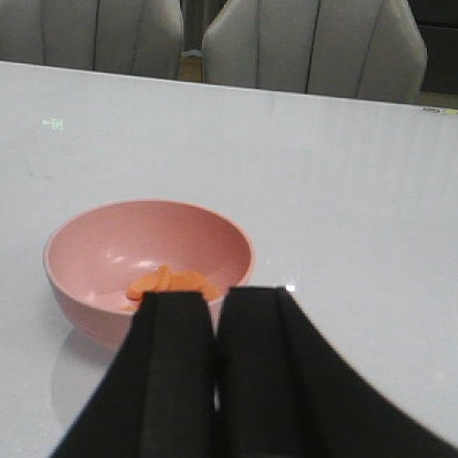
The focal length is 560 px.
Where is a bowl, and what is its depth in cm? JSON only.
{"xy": [109, 245], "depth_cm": 42.8}
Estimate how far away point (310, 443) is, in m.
0.076
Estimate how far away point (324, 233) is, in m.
0.517
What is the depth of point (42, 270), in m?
0.443
